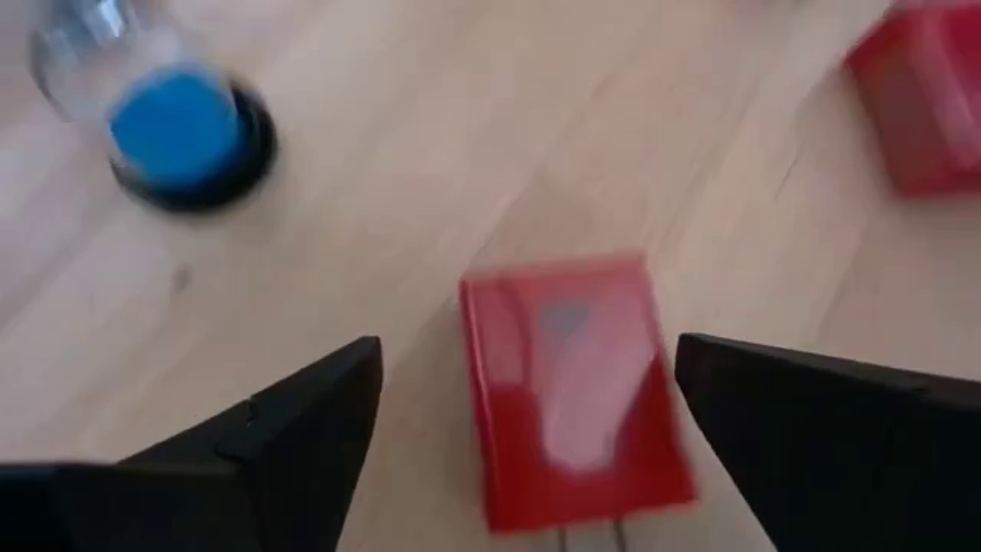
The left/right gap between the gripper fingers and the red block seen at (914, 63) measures 11.5cm to the right.
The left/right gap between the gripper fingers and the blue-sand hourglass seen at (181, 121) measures 8.8cm to the left.
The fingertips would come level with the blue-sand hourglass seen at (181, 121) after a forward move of 3.4cm.
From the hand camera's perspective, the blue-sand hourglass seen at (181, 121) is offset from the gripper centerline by 4.8cm up.
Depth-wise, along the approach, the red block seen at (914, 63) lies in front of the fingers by 6.4cm.
